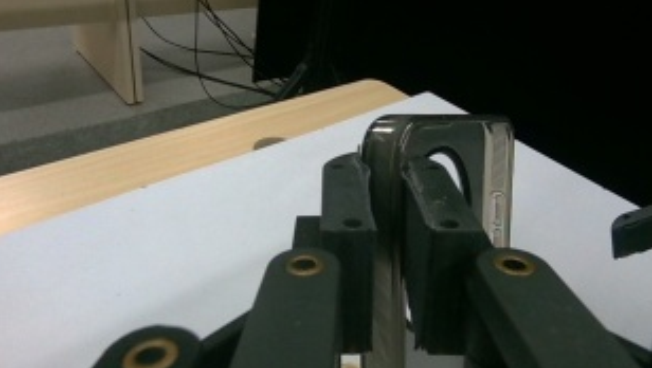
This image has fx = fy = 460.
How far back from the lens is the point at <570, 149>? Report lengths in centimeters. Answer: Roughly 103.2 cm from the viewpoint.
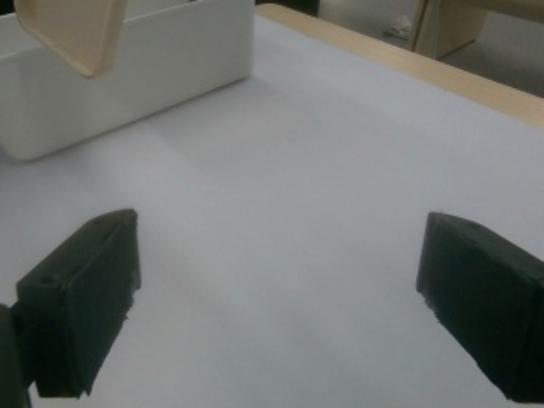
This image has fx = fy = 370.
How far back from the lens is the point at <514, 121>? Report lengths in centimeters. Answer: Roughly 34.7 cm from the viewpoint.
